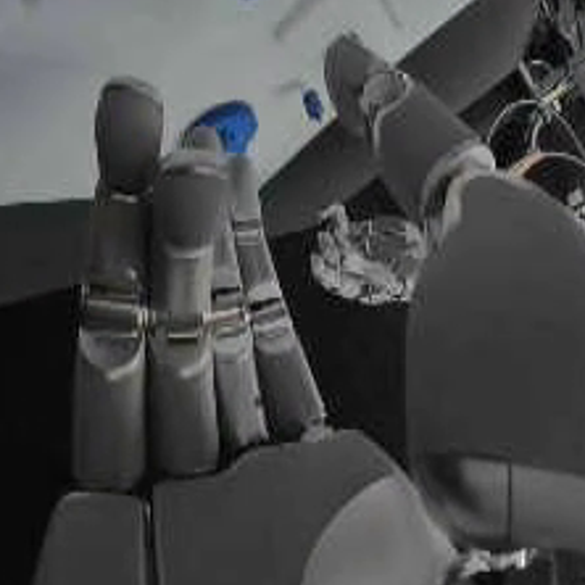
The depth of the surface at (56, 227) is 25 cm.
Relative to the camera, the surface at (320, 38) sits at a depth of 22 cm.
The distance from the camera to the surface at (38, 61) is 12 cm.
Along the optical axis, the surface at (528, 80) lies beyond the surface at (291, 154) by 59 cm.
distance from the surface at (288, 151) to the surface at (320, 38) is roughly 16 cm
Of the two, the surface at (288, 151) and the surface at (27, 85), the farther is the surface at (288, 151).
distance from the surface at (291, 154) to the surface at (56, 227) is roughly 25 cm
